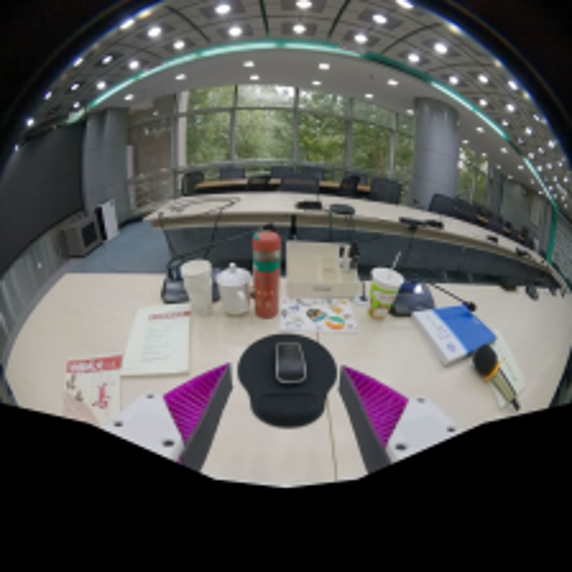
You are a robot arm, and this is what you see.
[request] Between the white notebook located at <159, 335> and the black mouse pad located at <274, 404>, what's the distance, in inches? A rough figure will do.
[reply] About 13 inches.
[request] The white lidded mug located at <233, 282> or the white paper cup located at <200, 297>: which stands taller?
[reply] It's the white lidded mug.
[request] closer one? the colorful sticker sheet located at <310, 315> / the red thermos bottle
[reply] It looks like the red thermos bottle is nearer.
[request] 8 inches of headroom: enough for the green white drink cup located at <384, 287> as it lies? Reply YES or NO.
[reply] YES.
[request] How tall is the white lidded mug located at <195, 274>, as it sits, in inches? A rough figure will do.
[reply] It's 6 inches tall.
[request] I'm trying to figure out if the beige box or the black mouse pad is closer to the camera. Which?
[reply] Should be the black mouse pad.
